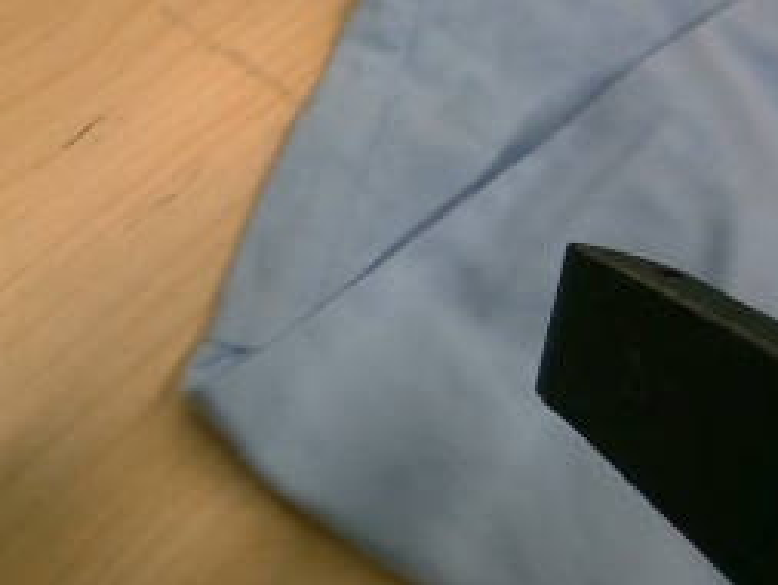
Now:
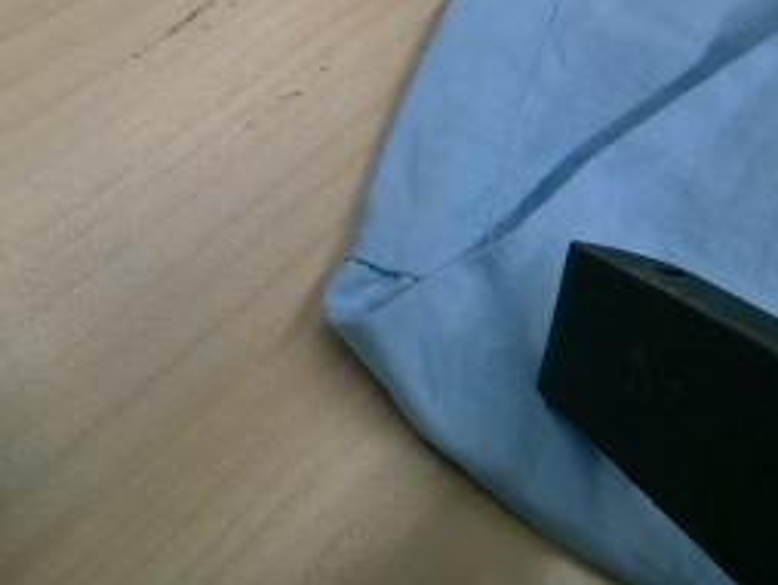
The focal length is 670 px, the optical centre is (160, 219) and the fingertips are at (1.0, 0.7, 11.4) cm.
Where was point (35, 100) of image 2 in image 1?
out of view
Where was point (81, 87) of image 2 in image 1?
out of view
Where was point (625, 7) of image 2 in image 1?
[440, 118]
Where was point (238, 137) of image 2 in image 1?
[120, 236]
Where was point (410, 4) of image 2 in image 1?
[270, 115]
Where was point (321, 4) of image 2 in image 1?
[195, 117]
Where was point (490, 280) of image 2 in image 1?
[316, 350]
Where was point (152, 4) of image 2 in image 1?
[52, 120]
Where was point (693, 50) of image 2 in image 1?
[488, 154]
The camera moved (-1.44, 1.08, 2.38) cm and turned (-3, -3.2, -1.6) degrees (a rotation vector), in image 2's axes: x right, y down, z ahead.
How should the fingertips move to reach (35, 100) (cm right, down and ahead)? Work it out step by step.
Match in image 1: out of view, so can't triangulate
Depth ≈ 12.2 cm
Right of the camera = (x - centre x) × depth / focal length = (35 - 160) × 12.2 / 670 = -2.3 cm
Down from the camera = (y - centre y) × depth / focal length = (100 - 219) × 12.2 / 670 = -2.2 cm
From the fingertips = (right, down, depth) - fingertips = (-2.3, -2.2, 12.2) - (1.0, 0.7, 11.4) = (-3.3, -2.9, 0.8) cm
Between the fingers? no
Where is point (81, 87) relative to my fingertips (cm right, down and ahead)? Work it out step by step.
Match in image 1: out of view, so can't triangulate
Depth ≈ 12.4 cm
Right of the camera = (x - centre x) × depth / focal length = (81 - 160) × 12.4 / 670 = -1.5 cm
Down from the camera = (y - centre y) × depth / focal length = (87 - 219) × 12.4 / 670 = -2.4 cm
From the fingertips = (right, down, depth) - fingertips = (-1.5, -2.4, 12.4) - (1.0, 0.7, 11.4) = (-2.5, -3.1, 1.0) cm
Between the fingers? no
